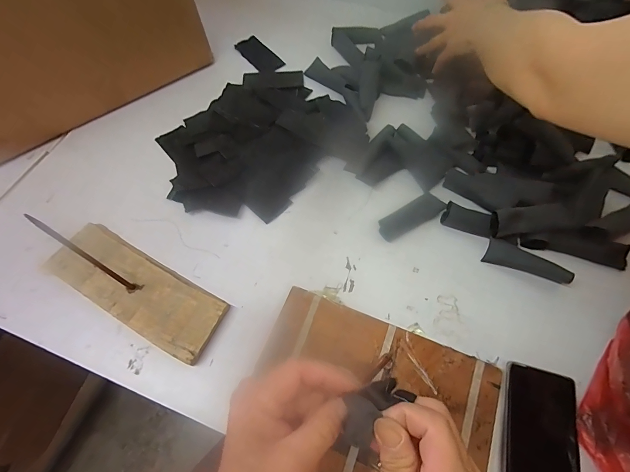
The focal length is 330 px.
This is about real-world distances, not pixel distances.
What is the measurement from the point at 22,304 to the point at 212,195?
304 millimetres

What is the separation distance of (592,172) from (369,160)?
0.325m

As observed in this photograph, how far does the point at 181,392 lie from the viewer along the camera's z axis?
1.328ft

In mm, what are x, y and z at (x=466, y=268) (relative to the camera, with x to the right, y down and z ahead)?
(211, 45, 466)

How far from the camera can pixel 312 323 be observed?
0.425m

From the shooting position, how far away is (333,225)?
19.62 inches

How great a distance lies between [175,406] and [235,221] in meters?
0.255

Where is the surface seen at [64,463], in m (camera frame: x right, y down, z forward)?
(-0.753, 0.685, 1.004)

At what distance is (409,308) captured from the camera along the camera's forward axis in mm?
443

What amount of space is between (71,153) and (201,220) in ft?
0.957

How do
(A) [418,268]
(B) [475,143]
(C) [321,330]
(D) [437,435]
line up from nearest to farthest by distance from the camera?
1. (D) [437,435]
2. (C) [321,330]
3. (A) [418,268]
4. (B) [475,143]

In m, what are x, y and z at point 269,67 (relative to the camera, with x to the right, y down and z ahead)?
(-0.092, -0.341, 0.674)

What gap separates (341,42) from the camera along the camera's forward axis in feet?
2.260

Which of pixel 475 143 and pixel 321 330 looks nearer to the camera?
pixel 321 330

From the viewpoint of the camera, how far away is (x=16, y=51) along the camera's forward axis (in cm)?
48.6

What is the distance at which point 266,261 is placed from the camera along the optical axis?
0.476m

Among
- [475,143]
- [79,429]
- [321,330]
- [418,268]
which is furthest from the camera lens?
[79,429]

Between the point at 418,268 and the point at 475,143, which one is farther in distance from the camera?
the point at 475,143

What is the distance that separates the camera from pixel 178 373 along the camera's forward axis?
1.362ft

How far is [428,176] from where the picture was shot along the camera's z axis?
1.723 ft

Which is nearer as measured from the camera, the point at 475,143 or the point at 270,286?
the point at 270,286

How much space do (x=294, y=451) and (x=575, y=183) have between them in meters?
0.533

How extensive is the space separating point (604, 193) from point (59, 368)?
1.237 m
